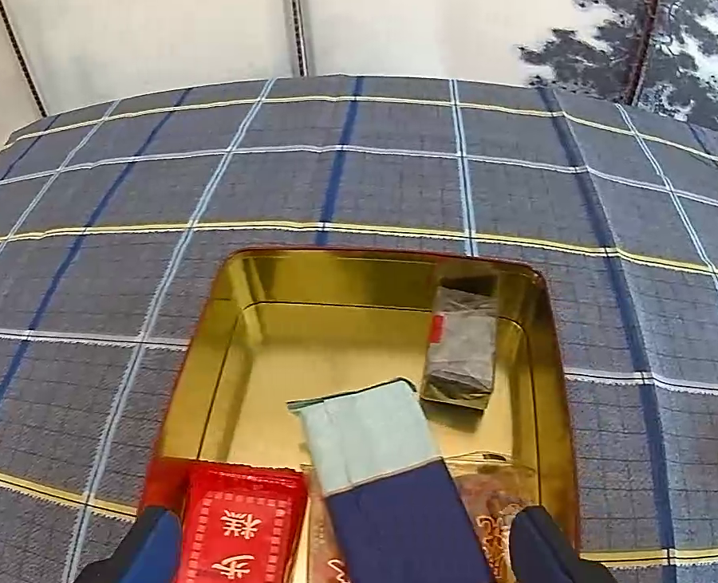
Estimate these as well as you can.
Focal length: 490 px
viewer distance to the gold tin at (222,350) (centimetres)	26
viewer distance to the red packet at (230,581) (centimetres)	18
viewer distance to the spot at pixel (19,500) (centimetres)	21
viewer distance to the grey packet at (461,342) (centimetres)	24
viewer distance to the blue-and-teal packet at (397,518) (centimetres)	18
